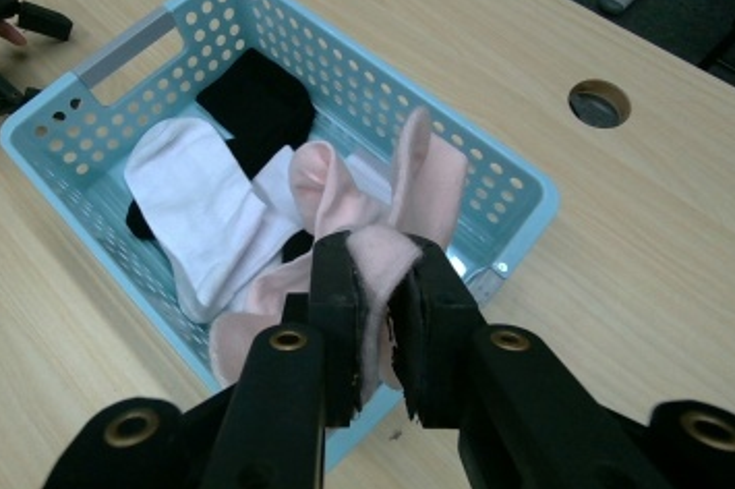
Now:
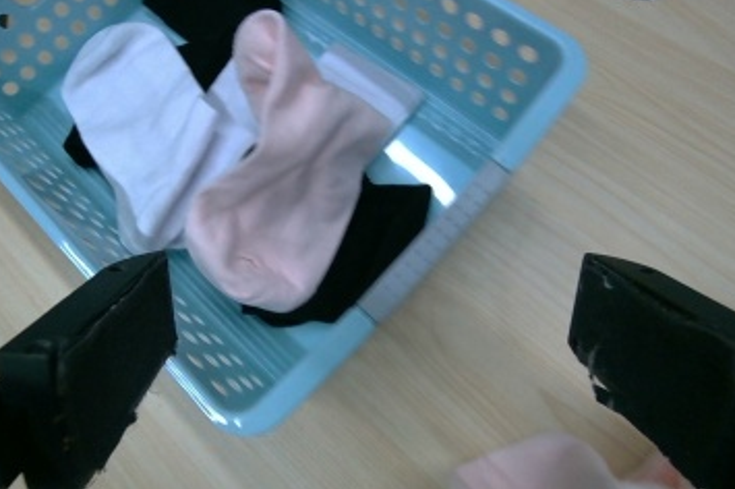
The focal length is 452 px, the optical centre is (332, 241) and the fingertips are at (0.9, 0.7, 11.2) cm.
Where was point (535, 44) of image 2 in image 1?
[522, 178]
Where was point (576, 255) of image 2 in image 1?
[551, 335]
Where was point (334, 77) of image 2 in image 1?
[358, 177]
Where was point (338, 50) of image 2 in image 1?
[361, 154]
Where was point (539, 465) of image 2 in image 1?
out of view
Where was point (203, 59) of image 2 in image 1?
[250, 154]
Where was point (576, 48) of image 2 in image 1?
[552, 185]
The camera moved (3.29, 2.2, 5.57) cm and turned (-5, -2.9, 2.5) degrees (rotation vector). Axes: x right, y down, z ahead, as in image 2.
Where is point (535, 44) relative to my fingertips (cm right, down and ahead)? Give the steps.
Match in image 1: (522, 178)
Lens distortion: small
Corrected for the turn = (522, 178) rotated by (5, 2.9, -2.5) degrees = (549, 126)
Shift in y = 126 - 44 = 82 px
Pixels from centre = 126 - 241 = -115 px
Depth = (focal length × move down - pixels from centre × move ahead) / shift = (452 × 2.2 - (-115) × 5.57) / 82 = (994.4 - (-640.55)) / 82 = 1634.95 / 82 = 19.9 cm
Right of the camera = (x - centre x) × depth / focal length = (535 - 332) × 19.9 / 452 = 8.9 cm
Down from the camera = (y - centre y) × depth / focal length = (44 - 241) × 19.9 / 452 = -8.7 cm
Offset = (right, down, depth) - fingertips = (8.9, -8.7, 19.9) - (0.9, 0.7, 11.2) = (8.0, -9.4, 8.7) cm
Between the fingers? no
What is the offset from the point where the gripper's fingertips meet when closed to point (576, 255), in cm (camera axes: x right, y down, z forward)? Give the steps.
Match in image 1: (551, 335)
Lens distortion: small
Corrected for the turn = (551, 335) rotated by (5, 2.9, -2.5) degrees = (580, 286)
Shift in y = 286 - 255 = 31 px
Pixels from centre = 286 - 241 = 45 px
Depth = (focal length × move down - pixels from centre × move ahead) / shift = (452 × 2.2 - 45 × 5.57) / 31 = (994.4 - 250.65) / 31 = 743.75 / 31 = 24.0 cm
Right of the camera ≈ 13.1 cm
Down from the camera ≈ 0.8 cm
Offset = (right, down, depth) - fingertips = (13.1, 0.8, 24.0) - (0.9, 0.7, 11.2) = (12.2, 0.1, 12.8) cm
Between the fingers? no
